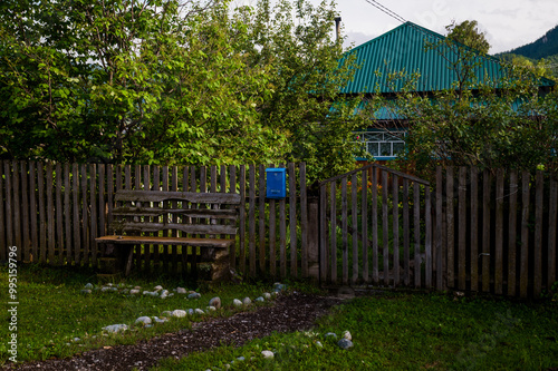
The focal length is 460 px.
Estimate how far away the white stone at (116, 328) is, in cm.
458.0
